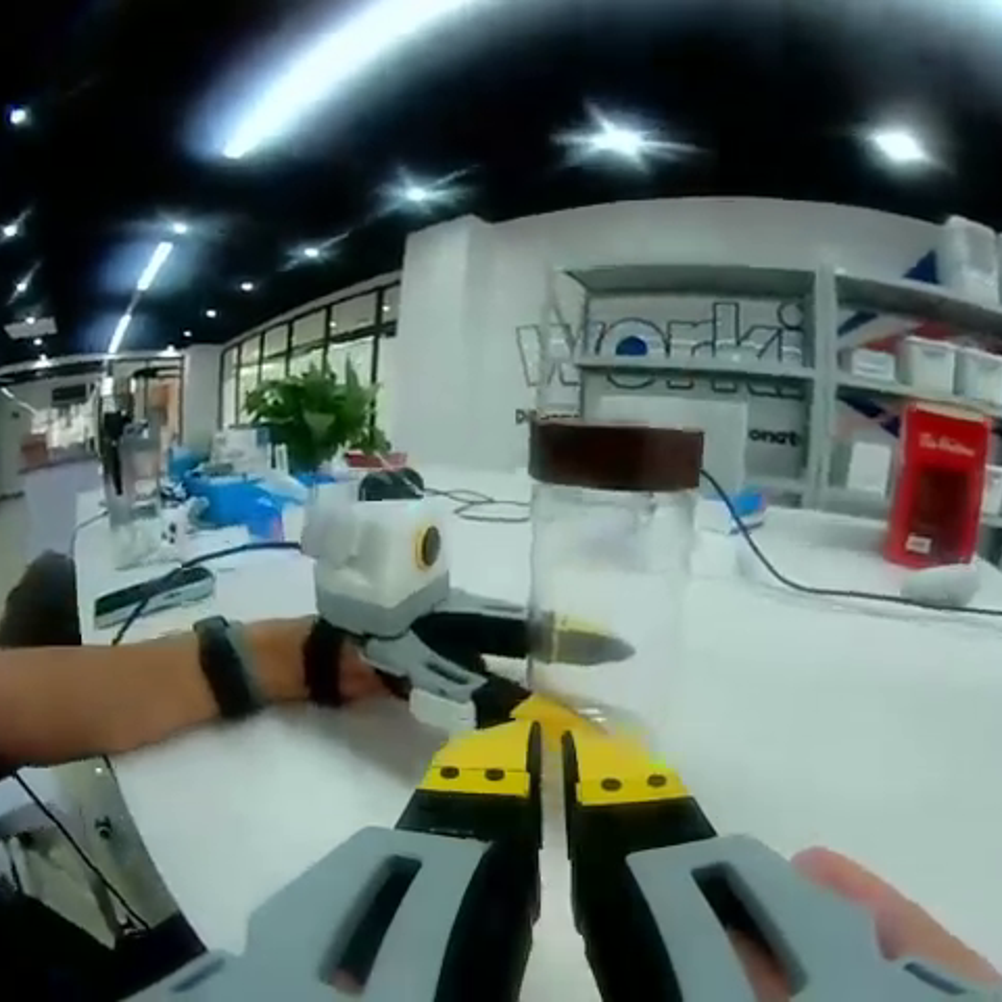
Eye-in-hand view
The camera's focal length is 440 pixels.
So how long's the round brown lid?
0.070 m.
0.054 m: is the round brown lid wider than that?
No.
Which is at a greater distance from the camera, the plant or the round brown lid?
The plant.
